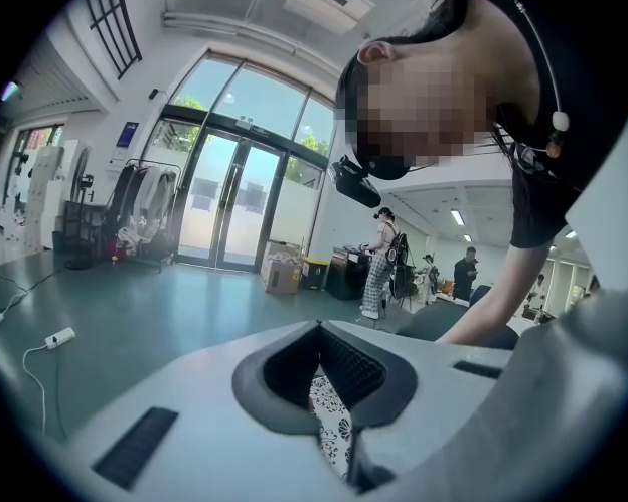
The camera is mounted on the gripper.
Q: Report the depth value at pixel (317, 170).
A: 9.9 ft
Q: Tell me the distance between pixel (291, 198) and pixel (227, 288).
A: 6.4 ft
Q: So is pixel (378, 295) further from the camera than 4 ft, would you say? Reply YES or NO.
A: YES
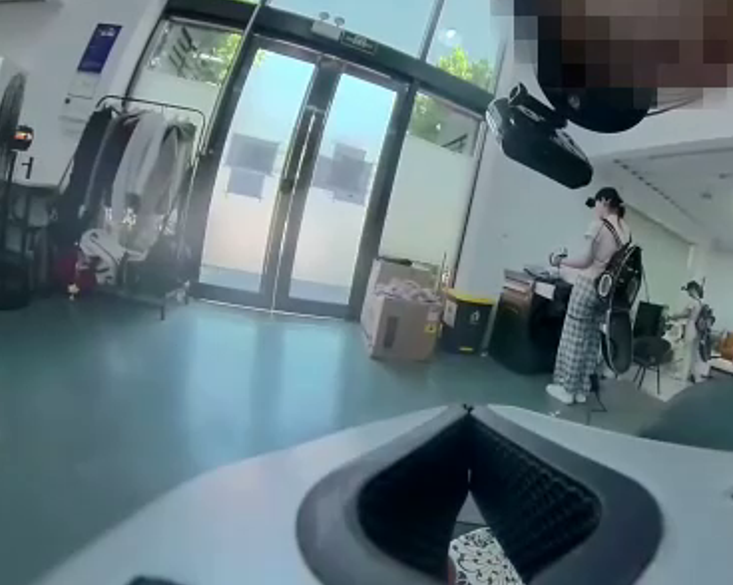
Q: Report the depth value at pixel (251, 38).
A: 7.3 ft
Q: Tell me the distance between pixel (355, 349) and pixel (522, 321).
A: 4.4 ft
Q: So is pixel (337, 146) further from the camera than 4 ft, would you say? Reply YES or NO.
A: YES
